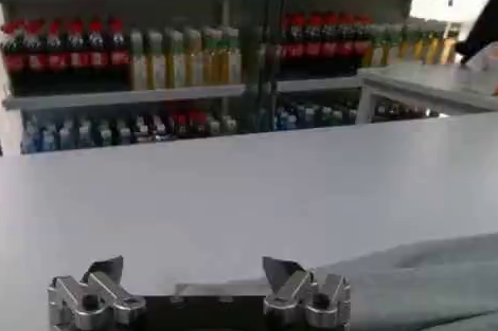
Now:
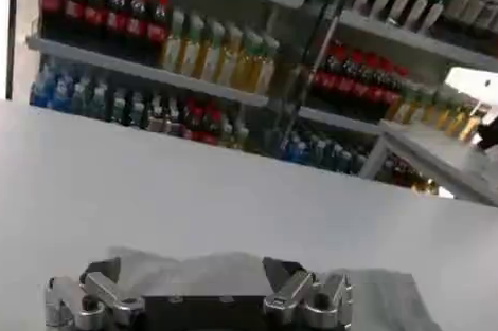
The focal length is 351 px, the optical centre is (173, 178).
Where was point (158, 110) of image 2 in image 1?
[144, 129]
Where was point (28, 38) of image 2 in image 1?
[3, 102]
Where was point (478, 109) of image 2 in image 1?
[450, 30]
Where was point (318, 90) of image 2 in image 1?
[289, 62]
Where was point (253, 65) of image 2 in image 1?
[220, 58]
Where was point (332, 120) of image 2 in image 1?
[312, 85]
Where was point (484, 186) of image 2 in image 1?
[479, 98]
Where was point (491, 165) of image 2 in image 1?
[476, 75]
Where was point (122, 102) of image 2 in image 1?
[108, 132]
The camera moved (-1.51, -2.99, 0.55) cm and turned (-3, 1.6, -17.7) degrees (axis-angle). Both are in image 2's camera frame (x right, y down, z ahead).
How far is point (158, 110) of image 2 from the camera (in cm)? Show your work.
Match in image 1: (144, 129)
Lens distortion: small
With the camera's turn undone = (144, 129) rotated by (3, -1.6, 17.7) degrees = (153, 102)
Disparity in y = 102 - 110 = -8 px, too small to triangulate
Depth by eye ≈ 133.9 cm
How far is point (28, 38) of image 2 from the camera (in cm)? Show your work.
Match in image 1: (3, 102)
Lens distortion: small
With the camera's turn undone = (3, 102) rotated by (3, -1.6, 17.7) degrees = (23, 30)
Disparity in y = 30 - 38 = -8 px, too small to triangulate
Depth by eye ≈ 117.0 cm
